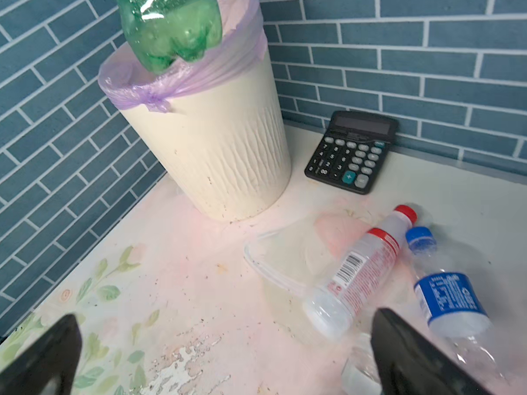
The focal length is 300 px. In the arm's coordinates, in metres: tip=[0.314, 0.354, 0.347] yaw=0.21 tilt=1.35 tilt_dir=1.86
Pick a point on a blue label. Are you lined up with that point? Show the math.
Blue label: at (443, 290)
Where the gripper would land if it went straight down: below the picture
Offset right in the picture ≈ 0.153 m
Offset up in the picture ≈ 0.116 m
Picture right, in the arm's axes = (cos(yaw), sin(yaw)) = (cos(0.21), sin(0.21)) = (0.978, 0.208)
Picture up, in the arm's axes = (-sin(yaw), cos(yaw)) = (-0.208, 0.978)
Move = offset right × picture right + offset up × picture up = 0.153 × (0.978, 0.208) + 0.116 × (-0.208, 0.978) = (0.126, 0.145) m
Goal = tip + move = (0.314, 0.354) + (0.126, 0.145) = (0.440, 0.499) m
Length of the move = √(0.126² + 0.145²) = 0.192 m
Lined up (within 0.02 m)? 0.192 ≥ 0.02, so no
